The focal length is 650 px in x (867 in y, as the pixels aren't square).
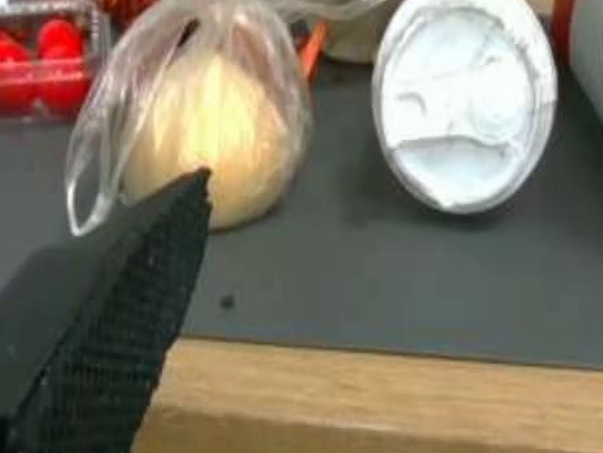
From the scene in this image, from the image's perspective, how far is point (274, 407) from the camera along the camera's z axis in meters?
0.237

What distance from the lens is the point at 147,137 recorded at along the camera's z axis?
304 mm

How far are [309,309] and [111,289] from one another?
18.6 centimetres

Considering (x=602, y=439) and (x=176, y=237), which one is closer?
(x=176, y=237)

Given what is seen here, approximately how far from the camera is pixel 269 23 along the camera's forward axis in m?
0.327

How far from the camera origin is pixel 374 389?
0.239 m

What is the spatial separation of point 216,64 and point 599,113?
237mm

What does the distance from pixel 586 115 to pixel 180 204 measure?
1.185ft

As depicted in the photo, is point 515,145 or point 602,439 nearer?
point 602,439

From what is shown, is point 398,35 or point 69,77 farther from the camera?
point 69,77

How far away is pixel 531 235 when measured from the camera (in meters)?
0.306

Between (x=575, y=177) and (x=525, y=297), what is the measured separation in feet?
0.335

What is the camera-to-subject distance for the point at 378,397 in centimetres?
23.6

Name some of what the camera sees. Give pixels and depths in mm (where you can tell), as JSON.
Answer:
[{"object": "bagged bun", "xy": [205, 115], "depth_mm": 302}, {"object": "lidded clear cup", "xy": [465, 87]}]

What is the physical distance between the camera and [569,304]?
10.46 inches

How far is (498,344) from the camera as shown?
0.822 feet

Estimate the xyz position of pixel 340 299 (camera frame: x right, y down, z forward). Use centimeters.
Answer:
(1.7, 2.3, 27.7)

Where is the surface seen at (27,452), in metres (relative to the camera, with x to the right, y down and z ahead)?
(-0.027, 0.017, 0.073)
